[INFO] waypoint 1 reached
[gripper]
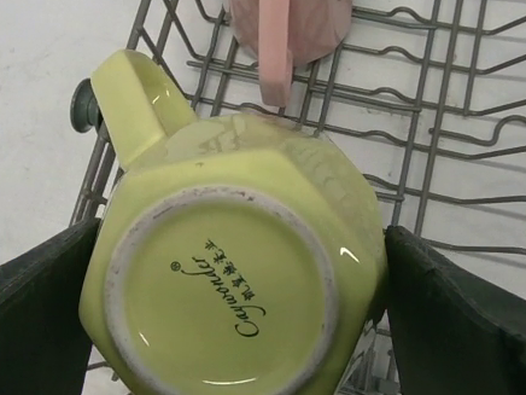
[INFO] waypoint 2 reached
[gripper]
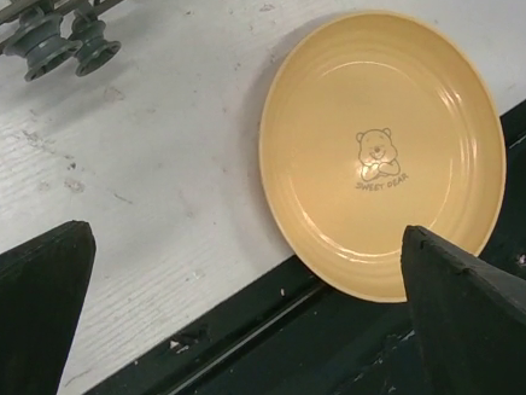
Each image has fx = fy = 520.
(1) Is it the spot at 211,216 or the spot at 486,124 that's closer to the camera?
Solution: Pretty sure it's the spot at 211,216.
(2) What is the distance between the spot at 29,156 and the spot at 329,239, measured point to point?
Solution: Best guess: 196 millimetres.
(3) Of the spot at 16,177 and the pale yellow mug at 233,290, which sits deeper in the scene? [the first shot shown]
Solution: I'd go with the spot at 16,177.
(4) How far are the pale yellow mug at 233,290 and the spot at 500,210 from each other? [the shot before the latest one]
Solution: I'd say 261 millimetres.
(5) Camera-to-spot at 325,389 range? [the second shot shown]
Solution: Close to 359 millimetres.
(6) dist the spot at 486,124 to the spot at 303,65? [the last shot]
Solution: It comes to 151 millimetres.
